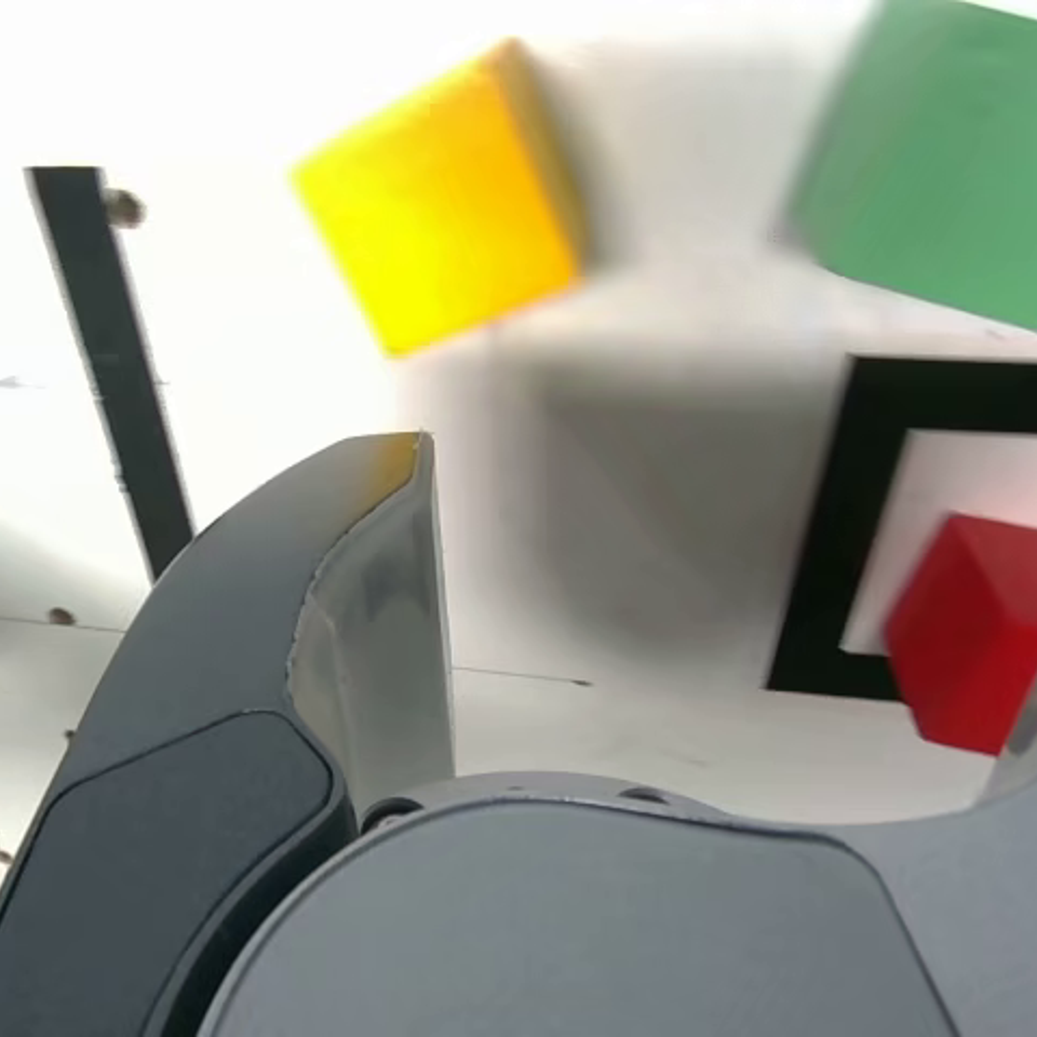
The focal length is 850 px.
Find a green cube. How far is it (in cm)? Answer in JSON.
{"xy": [960, 184], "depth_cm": 13.0}
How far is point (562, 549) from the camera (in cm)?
23.3
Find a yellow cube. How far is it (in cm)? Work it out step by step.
Location: (446, 210)
Endpoints: (401, 102), (512, 307)
Size in pixels = √((512 - 401)² + (307 - 102)²) = 233 px
Actual size ≈ 3.9 cm
Depth = focal length · actual size / size in pixels = 850 · 3.9 / 233 = 14.2 cm
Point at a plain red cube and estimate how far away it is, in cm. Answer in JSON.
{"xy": [979, 610], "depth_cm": 18.4}
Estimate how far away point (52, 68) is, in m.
0.184
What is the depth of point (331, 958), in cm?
5.4
